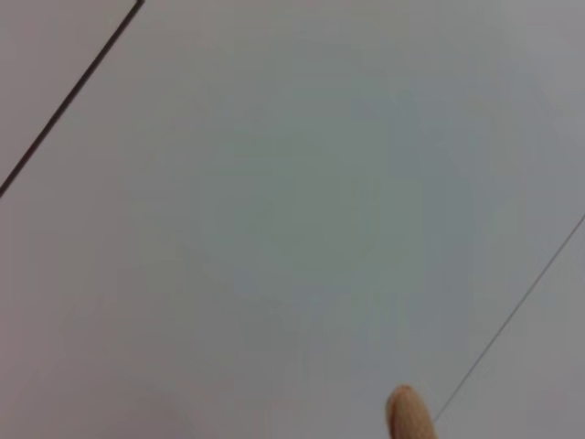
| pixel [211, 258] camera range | 31.5 centimeters. |
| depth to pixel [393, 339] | 40.5 centimeters. |
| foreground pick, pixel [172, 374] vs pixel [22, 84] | Pixel [22, 84]. |
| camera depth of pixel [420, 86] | 35.1 centimeters. |
